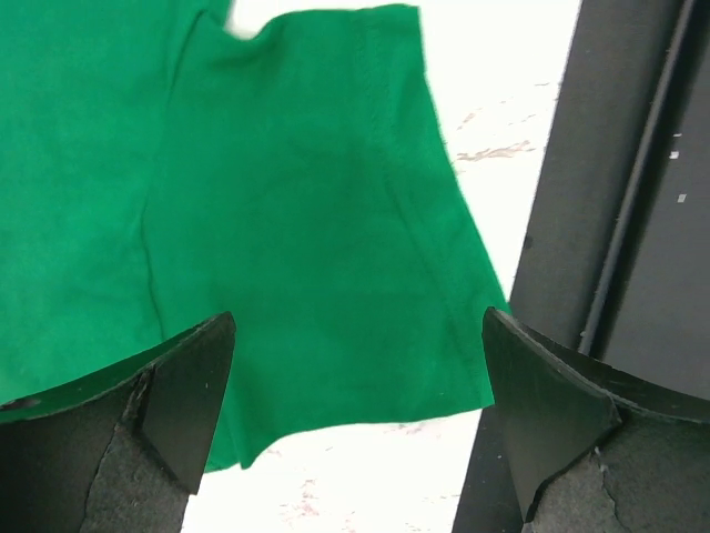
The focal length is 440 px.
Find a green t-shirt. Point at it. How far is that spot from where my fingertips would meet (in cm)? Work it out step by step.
Where the fingertips would meet: at (356, 323), depth ≈ 14.9 cm
Green t-shirt: at (195, 172), depth ≈ 17.1 cm
Forward = object depth - fingertip depth = 17.1 - 14.9 = 2.2 cm
Right of the fingertips ≈ -6.4 cm
Down from the fingertips ≈ -5.7 cm
Distance = √(forward² + right² + down²) = √(2.2² + (-6.4)² + (-5.7)²) = 8.8 cm
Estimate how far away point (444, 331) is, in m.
0.17
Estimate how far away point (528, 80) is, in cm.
14.6
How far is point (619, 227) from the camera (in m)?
0.16
